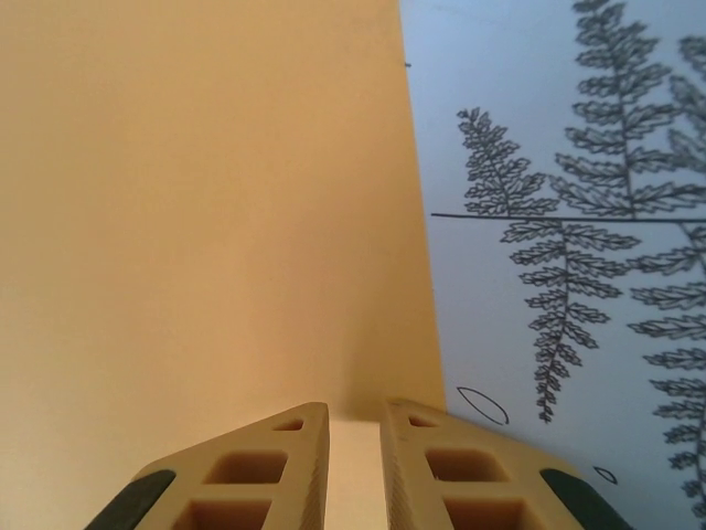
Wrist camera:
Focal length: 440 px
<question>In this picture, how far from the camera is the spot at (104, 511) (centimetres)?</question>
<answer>~5.6 centimetres</answer>
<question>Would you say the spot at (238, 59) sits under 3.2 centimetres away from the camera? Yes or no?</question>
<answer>no</answer>
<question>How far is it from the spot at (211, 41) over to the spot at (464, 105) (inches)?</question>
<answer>~1.8 inches</answer>
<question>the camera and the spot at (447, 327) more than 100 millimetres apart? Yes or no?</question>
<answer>no</answer>
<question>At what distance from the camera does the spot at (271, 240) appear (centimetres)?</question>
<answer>~8.4 centimetres</answer>
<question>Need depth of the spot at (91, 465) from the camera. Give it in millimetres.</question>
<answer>~123 millimetres</answer>
